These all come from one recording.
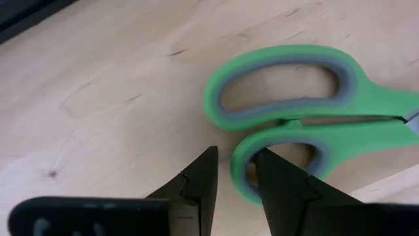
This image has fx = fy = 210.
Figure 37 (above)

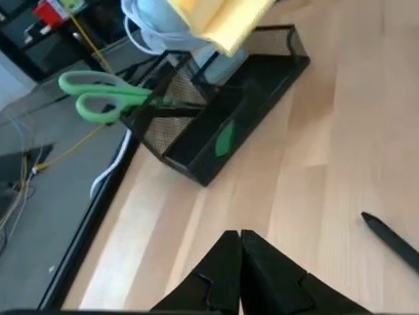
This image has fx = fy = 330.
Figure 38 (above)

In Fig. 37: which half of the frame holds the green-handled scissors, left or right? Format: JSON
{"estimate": "right"}
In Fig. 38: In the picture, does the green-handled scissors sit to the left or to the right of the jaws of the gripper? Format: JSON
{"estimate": "left"}
